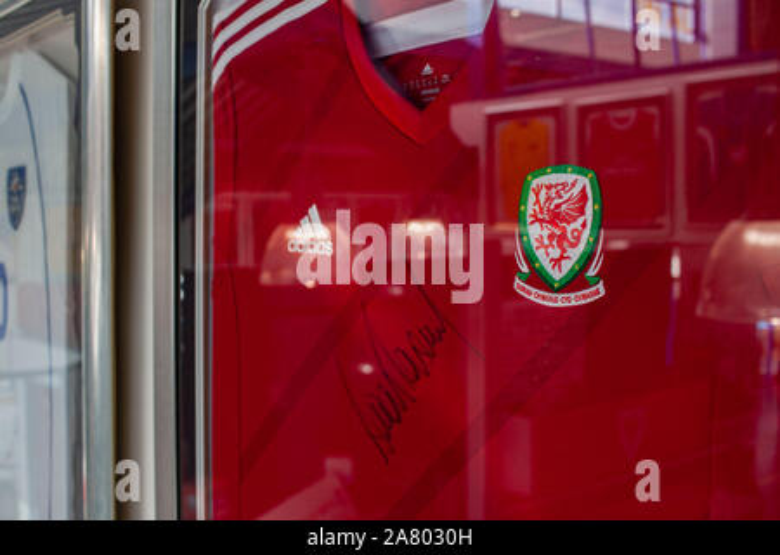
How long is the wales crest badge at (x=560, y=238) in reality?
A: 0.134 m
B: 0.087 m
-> B
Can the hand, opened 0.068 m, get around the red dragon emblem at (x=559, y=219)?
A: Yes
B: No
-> A
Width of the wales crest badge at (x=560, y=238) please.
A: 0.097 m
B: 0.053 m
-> B
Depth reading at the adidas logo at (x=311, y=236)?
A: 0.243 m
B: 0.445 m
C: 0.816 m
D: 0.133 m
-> C
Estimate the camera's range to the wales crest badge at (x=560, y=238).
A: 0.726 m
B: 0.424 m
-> A
